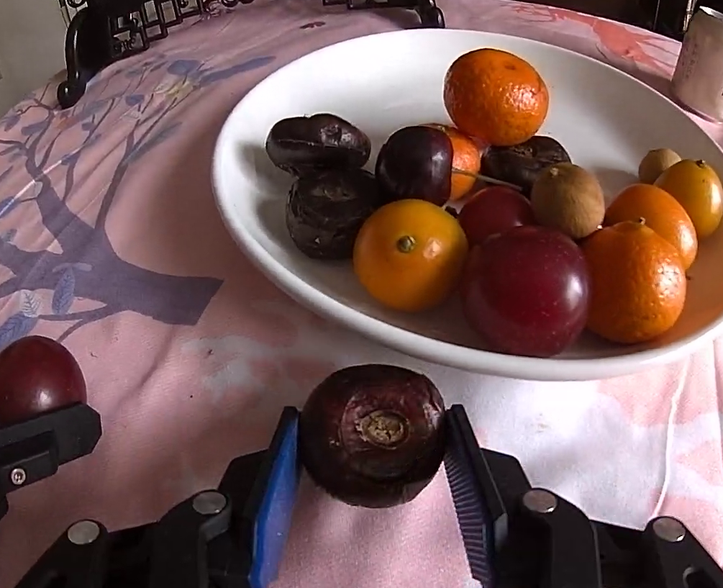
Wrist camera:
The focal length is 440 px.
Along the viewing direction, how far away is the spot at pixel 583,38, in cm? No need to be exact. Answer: 36
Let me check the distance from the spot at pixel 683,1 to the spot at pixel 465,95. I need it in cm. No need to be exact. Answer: 97
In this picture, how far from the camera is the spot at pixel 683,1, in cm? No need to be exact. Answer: 61
